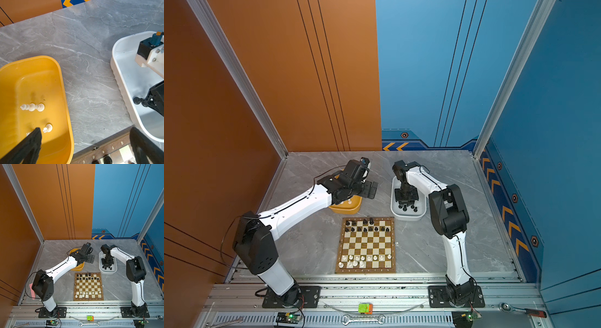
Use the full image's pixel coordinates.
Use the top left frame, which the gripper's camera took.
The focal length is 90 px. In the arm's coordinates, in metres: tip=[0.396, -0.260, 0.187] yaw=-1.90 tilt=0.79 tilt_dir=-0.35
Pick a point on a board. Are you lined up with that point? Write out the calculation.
Board: at (108, 148)
Where the gripper would land, going straight down: (84, 120)
Offset right in the picture ≈ 0.060 m
Offset up in the picture ≈ -0.059 m
Picture right, in the arm's axes = (cos(yaw), sin(yaw)) = (cos(-1.90), sin(-1.90)) = (-0.323, -0.946)
Picture up, in the arm's axes = (-sin(yaw), cos(yaw)) = (0.946, -0.323)
Move = offset right · picture right + offset up · picture up = 0.060 · (-0.323, -0.946) + (-0.059) · (0.946, -0.323) = (-0.075, -0.038) m
Target = tip + move = (0.396, -0.260) + (-0.075, -0.038) = (0.321, -0.298) m
Length of the move = √((-0.075)² + (-0.038)²) = 0.084 m
Lined up (within 0.02 m)? 0.084 ≥ 0.02, so no
